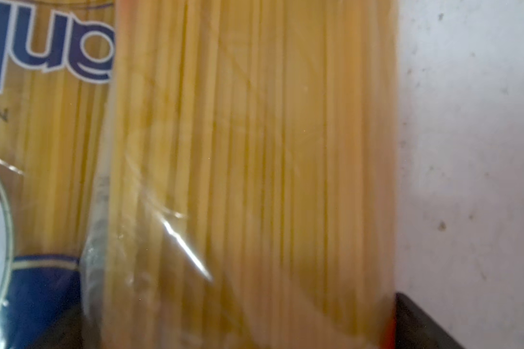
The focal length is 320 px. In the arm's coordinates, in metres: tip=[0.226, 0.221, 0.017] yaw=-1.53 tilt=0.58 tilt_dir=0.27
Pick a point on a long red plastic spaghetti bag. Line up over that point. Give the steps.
Long red plastic spaghetti bag: pixel (256, 66)
Going straight down, the gripper lands at: (231, 312)
Gap right in the picture ≈ 0.011 m
Gap up in the picture ≈ 0.062 m
Picture right, in the arm's axes = (cos(yaw), sin(yaw)) = (cos(-1.53), sin(-1.53)) = (0.041, -0.999)
Picture up, in the arm's axes = (-sin(yaw), cos(yaw)) = (0.999, 0.041)
Move = gap right × picture right + gap up × picture up = 0.011 × (0.041, -0.999) + 0.062 × (0.999, 0.041) = (0.062, -0.008) m
New position = tip + move = (0.226, 0.221) + (0.062, -0.008) = (0.288, 0.213) m
Distance to move = √(0.062² + (-0.008)²) = 0.063 m
Lined up before the move (within 0.02 m)? 0.063 ≥ 0.02, so no
